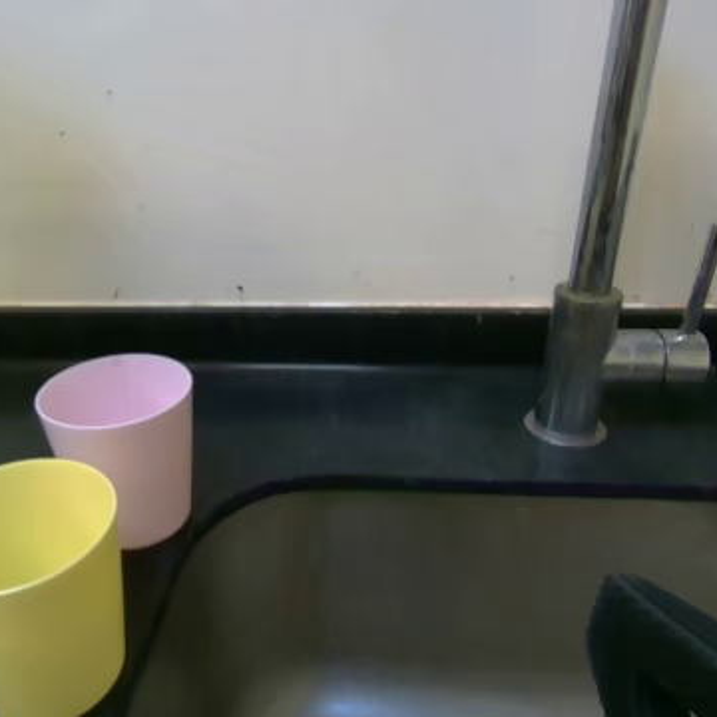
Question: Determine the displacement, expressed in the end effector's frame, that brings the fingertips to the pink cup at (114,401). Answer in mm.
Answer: It's 89 millimetres left, 106 millimetres down and 226 millimetres forward.

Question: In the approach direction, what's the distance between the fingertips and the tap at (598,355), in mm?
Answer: 271 millimetres.

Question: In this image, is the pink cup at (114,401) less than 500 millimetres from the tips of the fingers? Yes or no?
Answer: yes

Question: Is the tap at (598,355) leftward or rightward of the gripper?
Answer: The answer is right.

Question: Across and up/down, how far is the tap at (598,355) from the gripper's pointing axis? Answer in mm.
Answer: The in-plane displacement from the gripper axis to the tap at (598,355) amounts to 184 millimetres right and 99 millimetres down.

